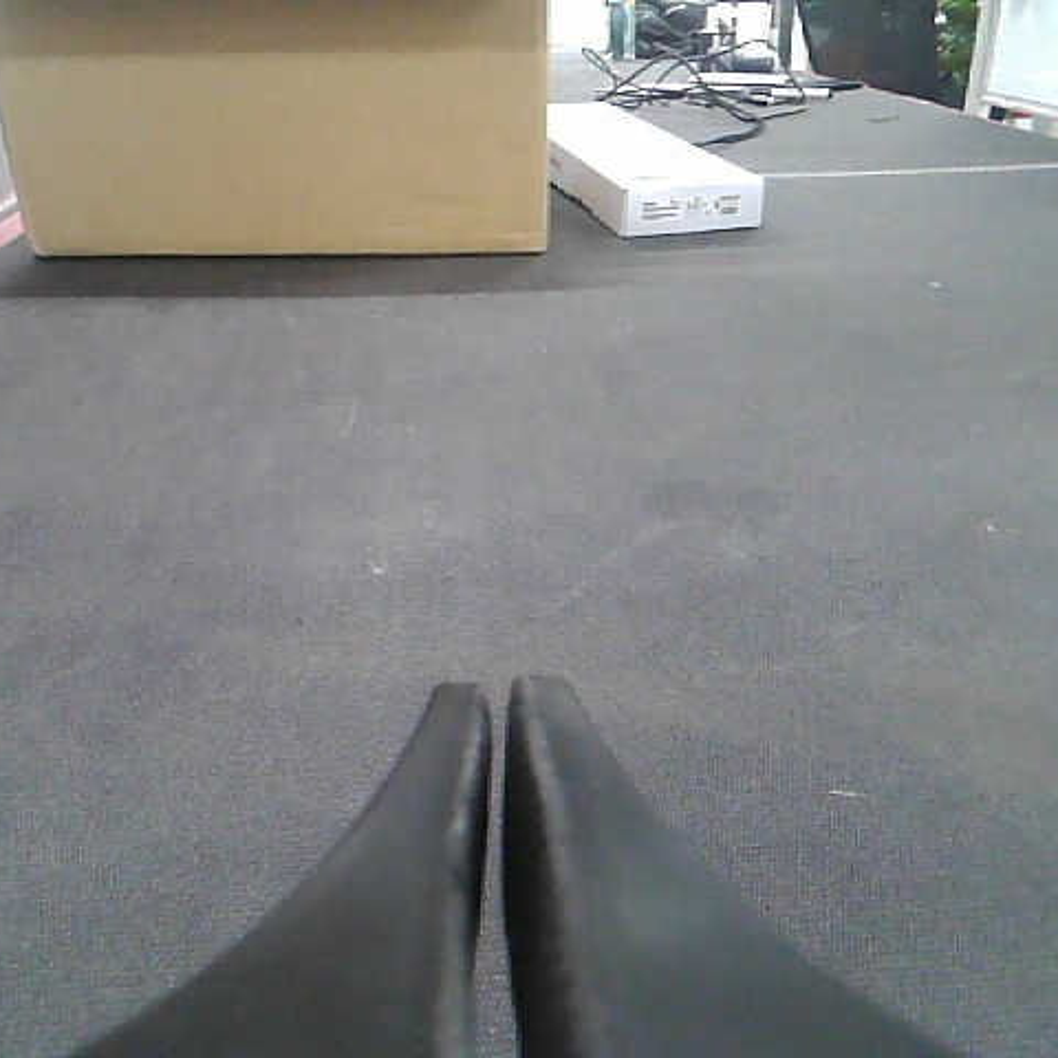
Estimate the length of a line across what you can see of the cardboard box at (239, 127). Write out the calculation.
Physical size ≈ 39.2 cm
Endpoints: (5, 127), (545, 127)
Size in pixels = 545 - 5 = 540 px
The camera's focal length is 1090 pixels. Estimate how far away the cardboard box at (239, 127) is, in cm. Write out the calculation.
Distance from the camera = focal length · physical size / size in pixels = 1090 · 39.2 / 540 = 79.1 cm
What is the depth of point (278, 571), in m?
0.471
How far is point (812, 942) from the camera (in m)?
0.292
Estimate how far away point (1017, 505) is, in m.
0.516
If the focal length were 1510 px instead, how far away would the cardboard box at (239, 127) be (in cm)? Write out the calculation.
Distance from the camera = focal length · physical size / size in pixels = 1510 · 39.2 / 540 = 109.6 cm
